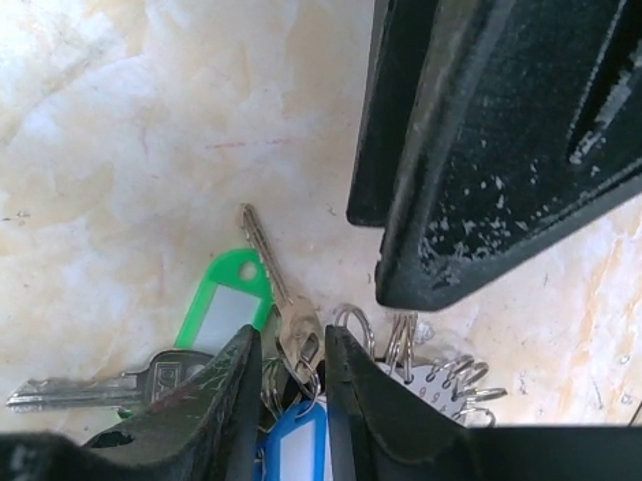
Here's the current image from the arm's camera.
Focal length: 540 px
From where the picture was taken, pixel (134, 12) is about 5 in away.
As the crow flies, pixel (86, 263) to pixel (441, 346) is 5 in.
In this photo, of pixel (342, 167) and pixel (86, 263), the one closer to the camera is pixel (86, 263).
From the viewpoint of this photo, pixel (441, 346) is 8 in away.
